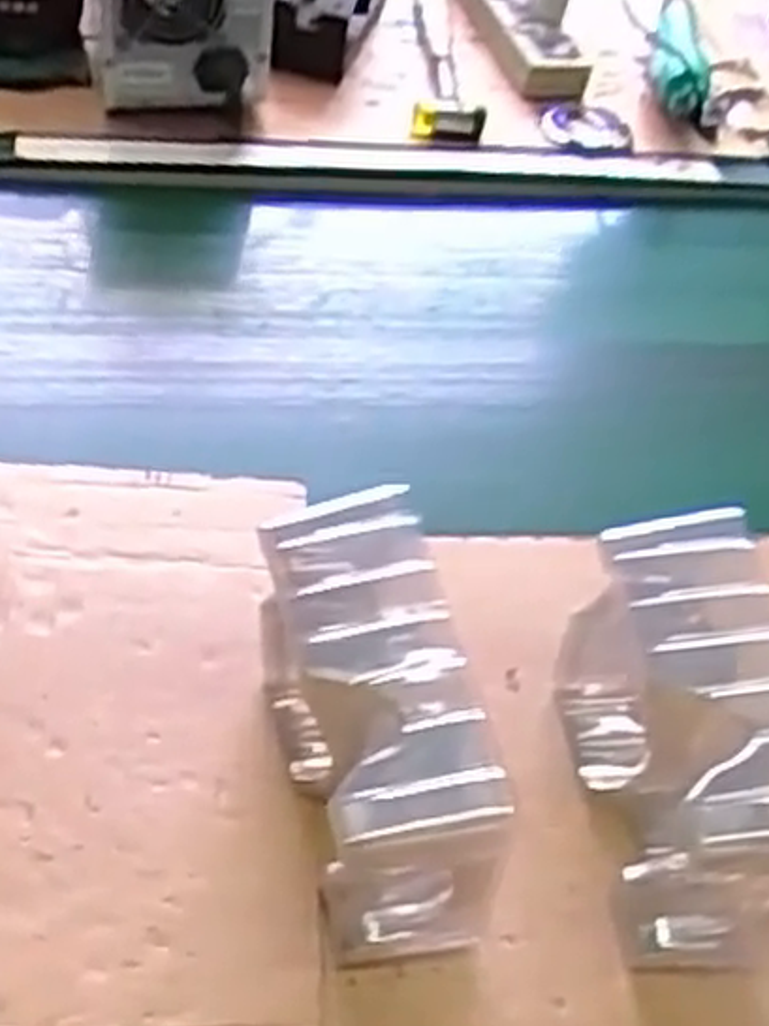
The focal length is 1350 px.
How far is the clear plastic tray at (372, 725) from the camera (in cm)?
62.8
